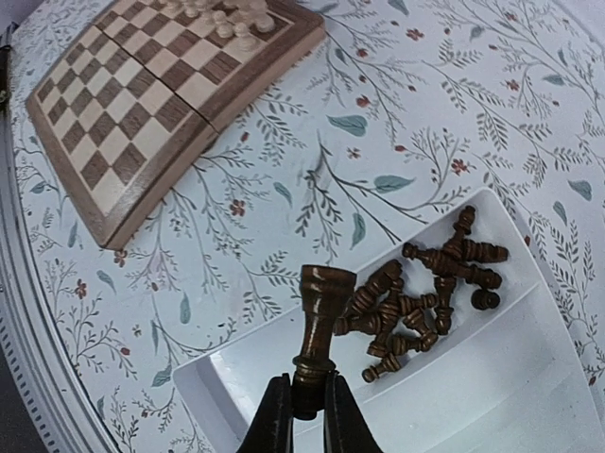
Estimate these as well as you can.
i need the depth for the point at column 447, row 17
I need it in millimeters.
266
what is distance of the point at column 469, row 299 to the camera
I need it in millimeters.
217
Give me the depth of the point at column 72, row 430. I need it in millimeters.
236
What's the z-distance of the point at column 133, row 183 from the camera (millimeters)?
245
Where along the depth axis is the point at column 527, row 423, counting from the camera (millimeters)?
190
